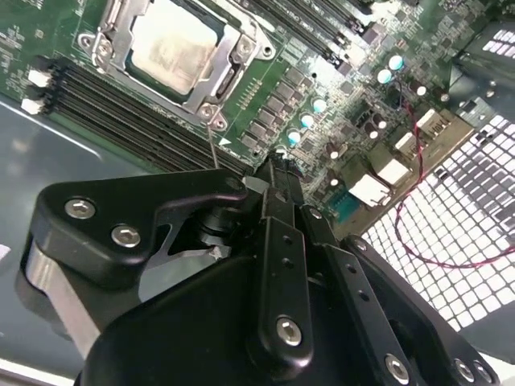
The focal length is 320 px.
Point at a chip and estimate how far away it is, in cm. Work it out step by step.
Location: (173, 44)
Edge pixels: (136, 22), (202, 66)
Span in the image = √((202 − 136)² + (66 − 22)²) = 79 px
Real span ≈ 4.3 cm
Depth = focal length × real span ÷ span in the image = 320 × 4.3 ÷ 79 = 17.4 cm
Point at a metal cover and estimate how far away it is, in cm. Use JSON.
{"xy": [229, 65], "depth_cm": 19.0}
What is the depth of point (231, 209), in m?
0.11
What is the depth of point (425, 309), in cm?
9.4
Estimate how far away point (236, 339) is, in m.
0.06
